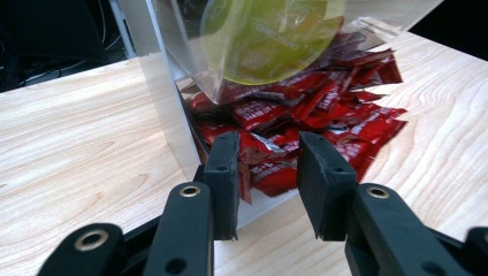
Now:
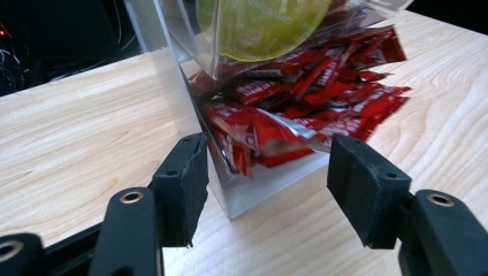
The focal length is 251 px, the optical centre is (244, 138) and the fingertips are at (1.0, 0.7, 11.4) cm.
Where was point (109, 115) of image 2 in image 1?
[94, 124]
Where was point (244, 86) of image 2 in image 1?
[243, 108]
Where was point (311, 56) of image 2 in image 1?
[314, 81]
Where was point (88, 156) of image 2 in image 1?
[69, 169]
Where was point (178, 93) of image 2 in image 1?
[168, 102]
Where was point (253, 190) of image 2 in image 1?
[246, 207]
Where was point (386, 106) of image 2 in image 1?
[383, 129]
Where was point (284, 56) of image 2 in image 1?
[287, 80]
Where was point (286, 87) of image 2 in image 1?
[287, 112]
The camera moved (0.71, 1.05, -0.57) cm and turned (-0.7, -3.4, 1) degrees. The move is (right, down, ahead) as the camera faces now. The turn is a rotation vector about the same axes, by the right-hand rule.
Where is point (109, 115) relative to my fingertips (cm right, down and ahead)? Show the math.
Same point in image 1: (94, 124)
Lens distortion: small
With the camera's turn undone = (94, 124) rotated by (0.7, 3.4, -1) degrees = (113, 124)
Shift in y = 124 - 115 = 9 px, too small to triangulate
Depth ~ 30.7 cm
Right of the camera = (x - centre x) * depth / focal length = (109 - 244) * 30.7 / 251 = -16.5 cm
Down from the camera = (y - centre y) * depth / focal length = (115 - 138) * 30.7 / 251 = -2.8 cm
Offset = (right, down, depth) - fingertips = (-16.5, -2.8, 30.7) - (1.0, 0.7, 11.4) = (-17.5, -3.5, 19.3) cm
Between the fingers? no
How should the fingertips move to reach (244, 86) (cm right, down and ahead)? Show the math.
Same point in image 1: (243, 108)
Lens distortion: small
With the camera's turn undone = (243, 108) rotated by (0.7, 3.4, -1) degrees = (257, 105)
Shift in y = 105 - 86 = 19 px
Pixels from centre = 105 - 138 = -33 px
Depth = (focal length * move down - pixels from centre * move ahead) / shift = (251 * 1.05 - (-33) * (-0.57)) / 19 = (263.55 - 18.81) / 19 = 244.74 / 19 = 12.9 cm
Right of the camera = (x - centre x) * depth / focal length = (244 - 244) * 12.9 / 251 = 0.0 cm
Down from the camera = (y - centre y) * depth / focal length = (86 - 138) * 12.9 / 251 = -2.7 cm
Offset = (right, down, depth) - fingertips = (0.0, -2.7, 12.9) - (1.0, 0.7, 11.4) = (-1.0, -3.4, 1.5) cm
Between the fingers? no
